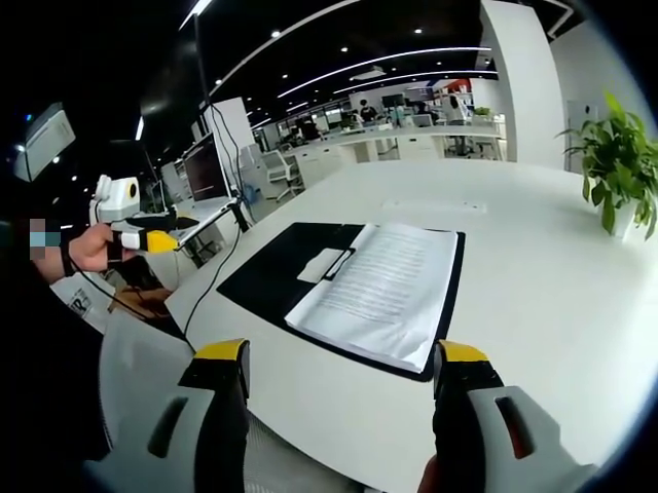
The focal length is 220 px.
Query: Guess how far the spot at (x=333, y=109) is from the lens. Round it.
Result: about 4.89 m
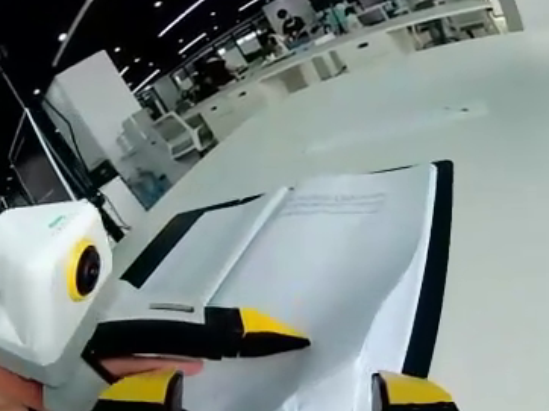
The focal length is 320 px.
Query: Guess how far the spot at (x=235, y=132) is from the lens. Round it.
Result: about 1.01 m
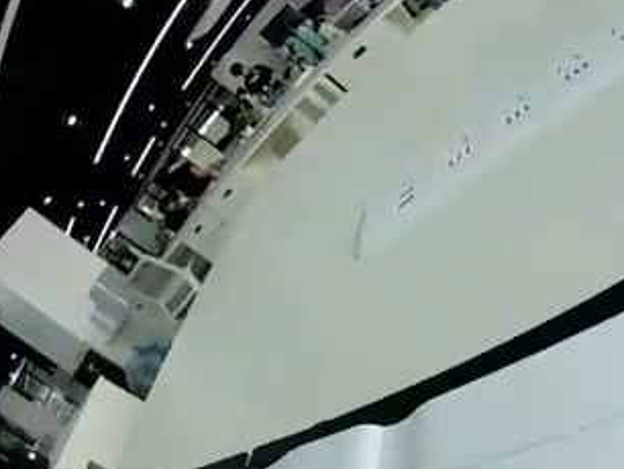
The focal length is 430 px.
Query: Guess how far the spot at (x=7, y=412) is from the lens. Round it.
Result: about 3.94 m
